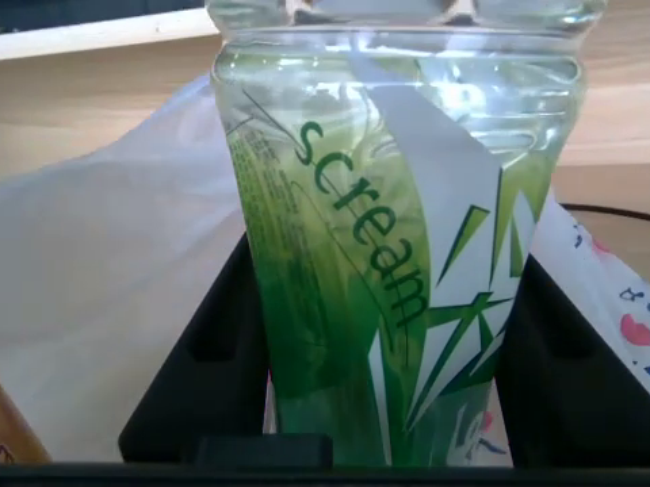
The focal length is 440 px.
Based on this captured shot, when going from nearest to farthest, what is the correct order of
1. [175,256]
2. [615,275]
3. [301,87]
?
[301,87], [615,275], [175,256]

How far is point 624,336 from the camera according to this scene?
138mm

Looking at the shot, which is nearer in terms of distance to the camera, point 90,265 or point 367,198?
point 367,198

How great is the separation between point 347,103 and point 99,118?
0.491 metres

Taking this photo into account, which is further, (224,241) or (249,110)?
(224,241)

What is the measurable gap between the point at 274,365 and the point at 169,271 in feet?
0.436

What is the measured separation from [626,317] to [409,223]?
11.6 centimetres

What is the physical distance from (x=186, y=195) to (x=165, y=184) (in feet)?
0.036

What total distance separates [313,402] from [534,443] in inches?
1.64

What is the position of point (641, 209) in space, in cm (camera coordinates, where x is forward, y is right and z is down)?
(35.7, 26.3, -2.9)

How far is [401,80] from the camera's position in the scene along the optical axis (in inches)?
2.61

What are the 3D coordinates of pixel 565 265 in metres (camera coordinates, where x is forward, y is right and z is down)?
(0.156, 0.086, 0.008)

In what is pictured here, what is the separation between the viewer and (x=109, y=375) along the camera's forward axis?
20.9 cm

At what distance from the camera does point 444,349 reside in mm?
80

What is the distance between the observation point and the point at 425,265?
0.073 m

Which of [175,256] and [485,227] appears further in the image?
[175,256]

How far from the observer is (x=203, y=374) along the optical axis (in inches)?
3.04

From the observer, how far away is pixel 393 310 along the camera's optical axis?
0.076 meters

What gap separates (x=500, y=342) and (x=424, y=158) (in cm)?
4.4

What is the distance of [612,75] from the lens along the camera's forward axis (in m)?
0.390

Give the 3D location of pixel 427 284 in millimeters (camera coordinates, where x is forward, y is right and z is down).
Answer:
(74, 17, 7)

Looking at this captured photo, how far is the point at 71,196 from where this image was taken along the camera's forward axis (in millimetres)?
160

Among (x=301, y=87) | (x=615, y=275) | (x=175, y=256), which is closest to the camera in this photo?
(x=301, y=87)
